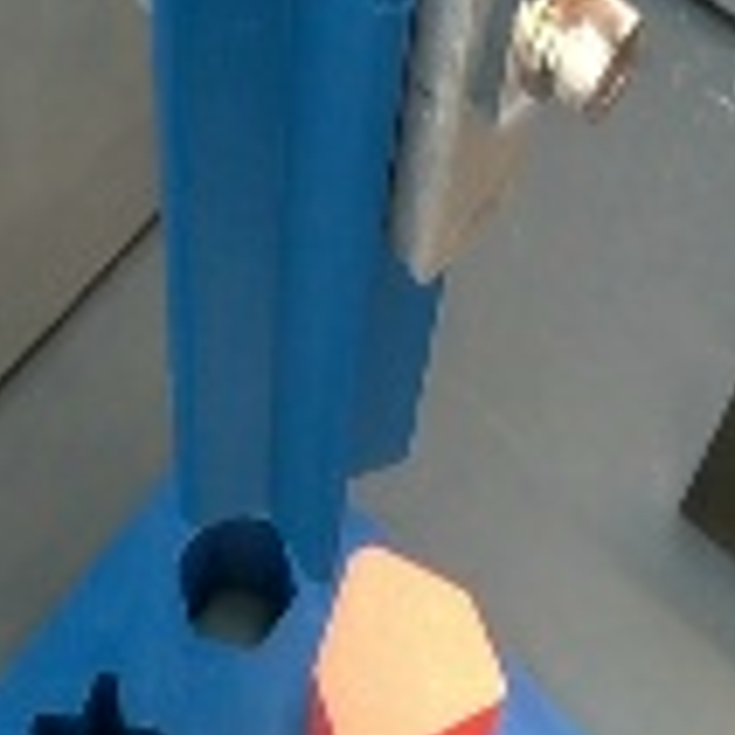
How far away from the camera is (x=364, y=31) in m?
0.112

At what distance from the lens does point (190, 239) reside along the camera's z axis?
14.2 cm

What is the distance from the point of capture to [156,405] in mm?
481

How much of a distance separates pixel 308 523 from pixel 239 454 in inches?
0.56

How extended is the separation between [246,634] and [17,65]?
0.699ft

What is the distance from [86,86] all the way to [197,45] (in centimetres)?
39.2

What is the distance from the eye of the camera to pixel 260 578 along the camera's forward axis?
0.439 meters

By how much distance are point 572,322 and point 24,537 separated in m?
0.260

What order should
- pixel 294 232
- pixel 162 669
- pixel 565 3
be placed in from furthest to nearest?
pixel 162 669 > pixel 294 232 > pixel 565 3

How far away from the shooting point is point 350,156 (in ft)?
0.409

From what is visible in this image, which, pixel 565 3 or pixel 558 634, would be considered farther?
pixel 558 634

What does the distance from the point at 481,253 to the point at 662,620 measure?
0.155 metres

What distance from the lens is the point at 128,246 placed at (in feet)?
1.698

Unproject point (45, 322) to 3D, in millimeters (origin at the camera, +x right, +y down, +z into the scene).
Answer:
(-147, -15, 483)

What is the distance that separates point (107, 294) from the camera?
0.505 metres

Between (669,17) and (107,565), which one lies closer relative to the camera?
(107,565)

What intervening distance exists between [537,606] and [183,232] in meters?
0.341

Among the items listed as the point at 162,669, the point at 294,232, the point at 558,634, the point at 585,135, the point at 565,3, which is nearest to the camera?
the point at 565,3

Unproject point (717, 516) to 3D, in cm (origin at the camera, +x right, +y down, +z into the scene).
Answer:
(14.3, 4.6, 46.9)

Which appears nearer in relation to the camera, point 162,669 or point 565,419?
point 162,669

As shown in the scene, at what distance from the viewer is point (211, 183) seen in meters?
0.137

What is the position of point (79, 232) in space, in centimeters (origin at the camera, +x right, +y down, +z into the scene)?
(-13.4, -4.7, 49.3)

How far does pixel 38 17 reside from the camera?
0.474 meters
